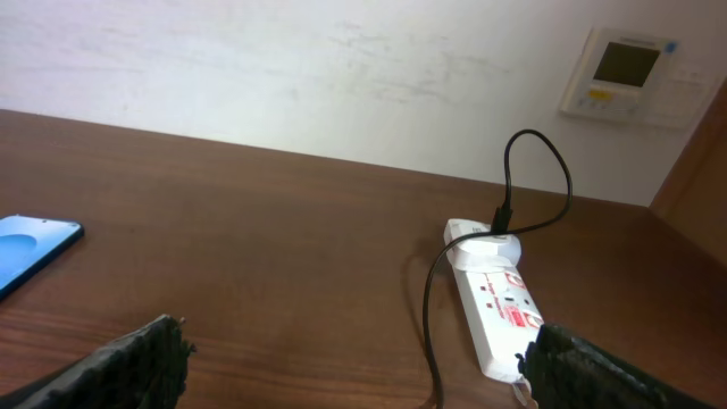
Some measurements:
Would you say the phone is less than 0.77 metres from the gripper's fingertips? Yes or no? yes
